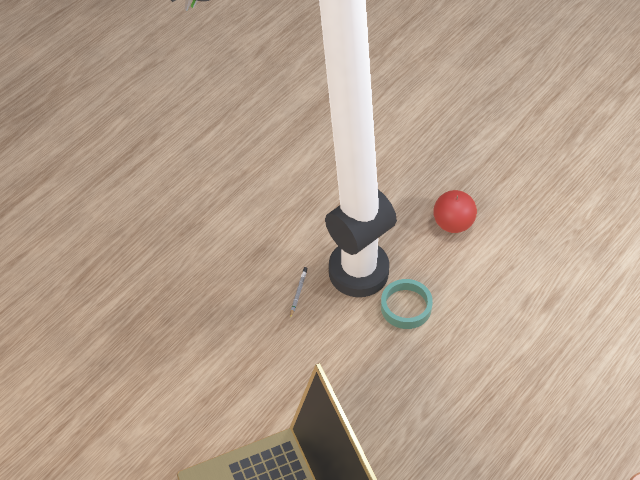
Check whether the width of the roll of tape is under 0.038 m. no
